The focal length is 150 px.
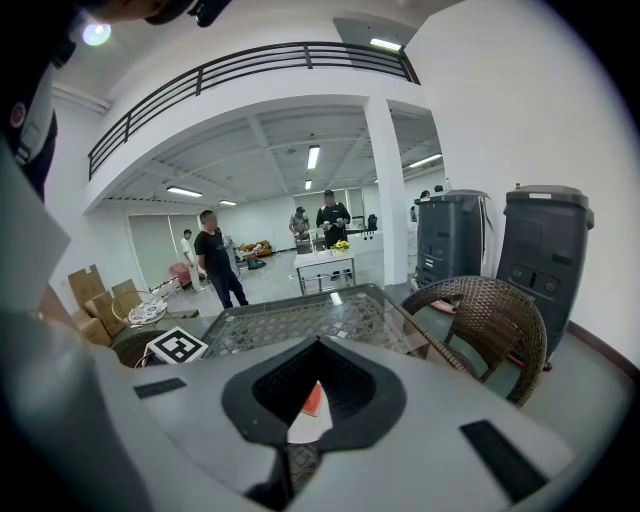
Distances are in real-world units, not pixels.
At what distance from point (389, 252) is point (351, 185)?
14.020ft

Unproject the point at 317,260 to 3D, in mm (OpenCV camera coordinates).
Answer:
(-33, -7, 1650)

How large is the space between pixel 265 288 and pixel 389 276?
2424 mm

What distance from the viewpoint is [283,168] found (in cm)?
345.2

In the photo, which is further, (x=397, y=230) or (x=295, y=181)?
(x=295, y=181)

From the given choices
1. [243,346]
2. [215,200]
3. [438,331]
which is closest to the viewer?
[243,346]

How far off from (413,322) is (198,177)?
419.0 cm

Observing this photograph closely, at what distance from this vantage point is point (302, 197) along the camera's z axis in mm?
5059

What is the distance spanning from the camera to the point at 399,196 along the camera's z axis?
1.487 metres

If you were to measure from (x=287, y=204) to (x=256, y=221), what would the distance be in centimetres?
123.1

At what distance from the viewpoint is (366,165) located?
4.040 m

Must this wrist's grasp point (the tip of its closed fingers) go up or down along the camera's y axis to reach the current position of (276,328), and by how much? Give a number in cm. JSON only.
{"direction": "down", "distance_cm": 14.9}

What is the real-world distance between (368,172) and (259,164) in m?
3.582

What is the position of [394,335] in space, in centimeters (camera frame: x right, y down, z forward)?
(17.4, 17.5, 31.5)

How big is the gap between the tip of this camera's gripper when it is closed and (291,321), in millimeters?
372

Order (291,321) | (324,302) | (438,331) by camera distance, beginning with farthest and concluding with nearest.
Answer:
(438,331), (324,302), (291,321)

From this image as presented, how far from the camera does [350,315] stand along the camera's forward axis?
0.423m

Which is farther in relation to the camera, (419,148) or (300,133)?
(419,148)

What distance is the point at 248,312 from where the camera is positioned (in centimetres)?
50.9

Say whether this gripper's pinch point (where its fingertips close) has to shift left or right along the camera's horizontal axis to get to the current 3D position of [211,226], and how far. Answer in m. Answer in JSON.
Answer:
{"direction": "left", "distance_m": 1.278}

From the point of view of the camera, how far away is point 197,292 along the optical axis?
10.514 feet

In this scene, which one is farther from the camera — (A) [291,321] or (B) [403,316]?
(A) [291,321]

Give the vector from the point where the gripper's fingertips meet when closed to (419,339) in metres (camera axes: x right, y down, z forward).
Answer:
(0.228, 0.122, 0.174)

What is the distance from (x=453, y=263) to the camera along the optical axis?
0.979 metres

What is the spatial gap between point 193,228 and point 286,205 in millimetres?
3506

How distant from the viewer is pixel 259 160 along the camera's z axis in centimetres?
272.4

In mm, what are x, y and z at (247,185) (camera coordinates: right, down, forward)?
(-2163, -2248, 3947)
